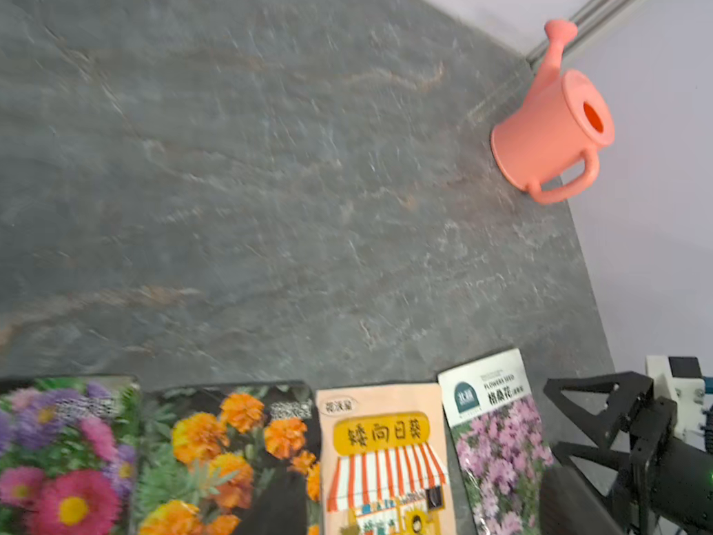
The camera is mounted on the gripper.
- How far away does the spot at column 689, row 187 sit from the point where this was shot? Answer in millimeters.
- 556 millimeters
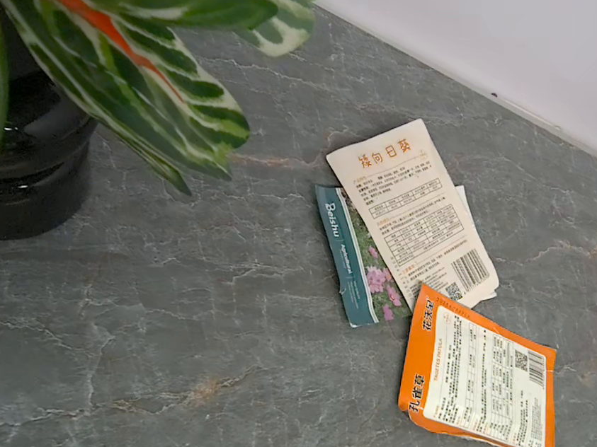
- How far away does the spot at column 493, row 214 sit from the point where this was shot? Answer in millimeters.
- 485 millimeters
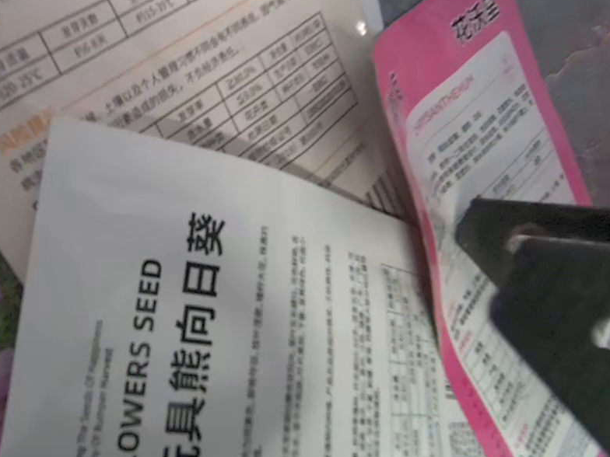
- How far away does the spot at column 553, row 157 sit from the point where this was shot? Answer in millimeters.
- 222 millimeters
